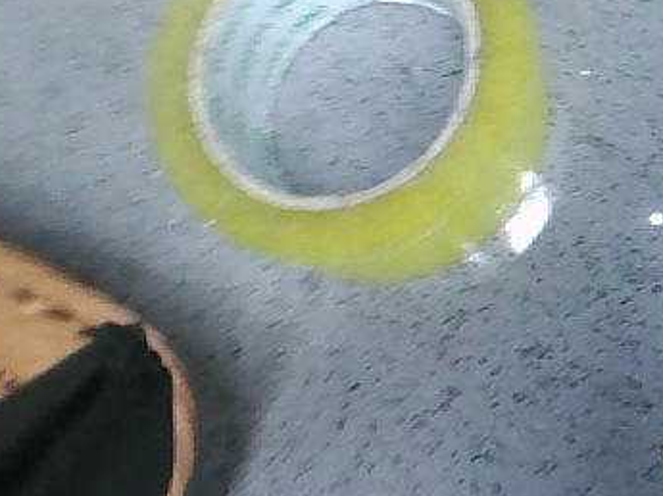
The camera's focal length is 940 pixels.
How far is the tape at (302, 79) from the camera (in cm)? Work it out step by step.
Actual span ~ 11.1 cm
Edges: (150, 79), (542, 79)
Span in pixels = 542 - 150 = 392 px
Depth = focal length * actual span / span in pixels = 940 * 11.1 / 392 = 26.6 cm
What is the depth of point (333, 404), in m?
0.285
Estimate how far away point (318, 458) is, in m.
0.282
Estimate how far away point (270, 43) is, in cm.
30.0
